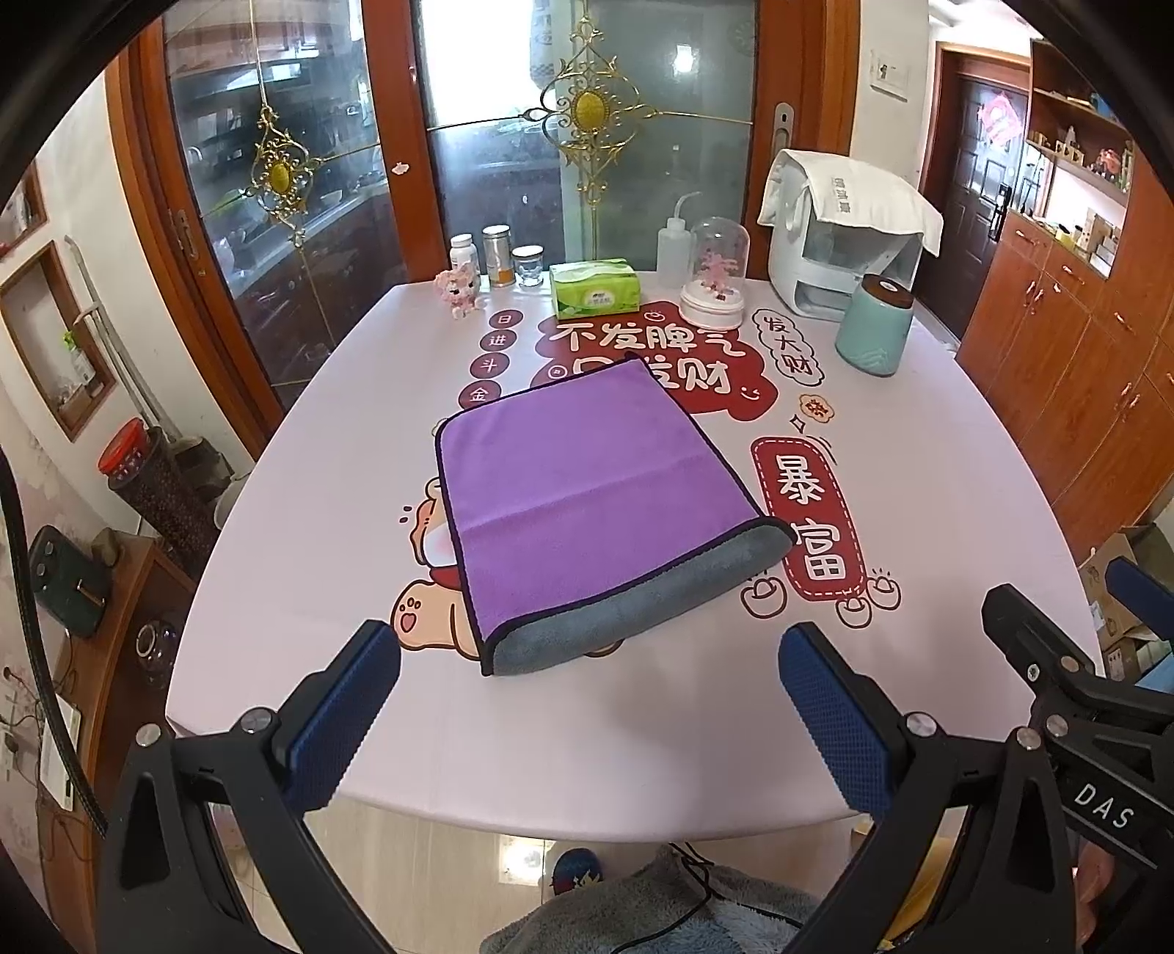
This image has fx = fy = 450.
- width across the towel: 29 cm
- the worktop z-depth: 30 cm
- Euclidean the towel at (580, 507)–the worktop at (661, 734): 22 cm
